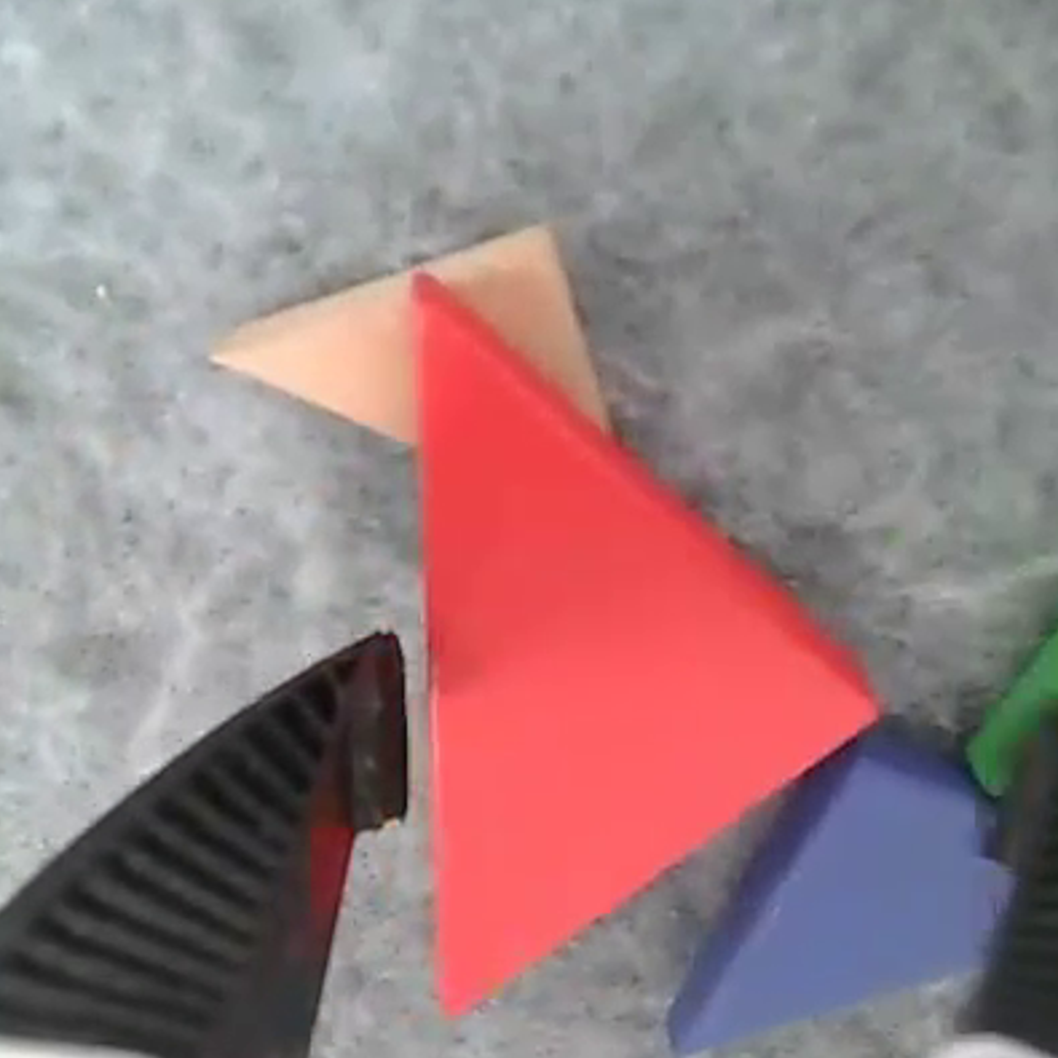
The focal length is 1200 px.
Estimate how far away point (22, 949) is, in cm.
8.3
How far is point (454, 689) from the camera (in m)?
0.116
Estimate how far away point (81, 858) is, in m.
0.092
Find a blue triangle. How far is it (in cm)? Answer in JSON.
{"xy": [871, 893], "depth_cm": 14.1}
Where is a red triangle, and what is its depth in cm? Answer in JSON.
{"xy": [633, 687], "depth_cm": 11.4}
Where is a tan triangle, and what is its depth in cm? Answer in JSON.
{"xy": [336, 352], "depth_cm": 11.8}
